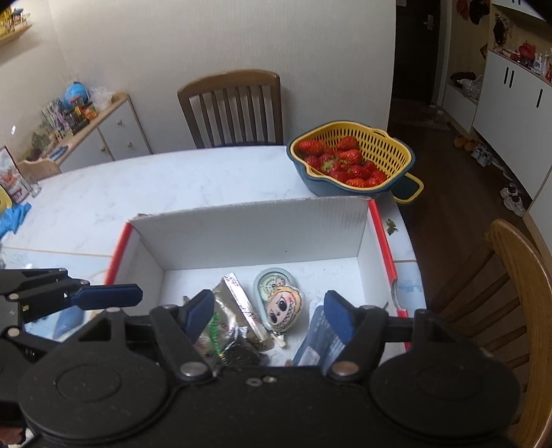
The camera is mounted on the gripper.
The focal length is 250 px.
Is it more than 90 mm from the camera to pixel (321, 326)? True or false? true
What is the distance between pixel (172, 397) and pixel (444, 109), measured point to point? 3134 mm
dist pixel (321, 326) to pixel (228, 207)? 151 mm
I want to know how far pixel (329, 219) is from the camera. 275 mm
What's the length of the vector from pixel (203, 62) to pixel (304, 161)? 940 mm
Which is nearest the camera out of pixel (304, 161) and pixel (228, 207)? pixel (228, 207)
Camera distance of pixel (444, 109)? 2082 mm
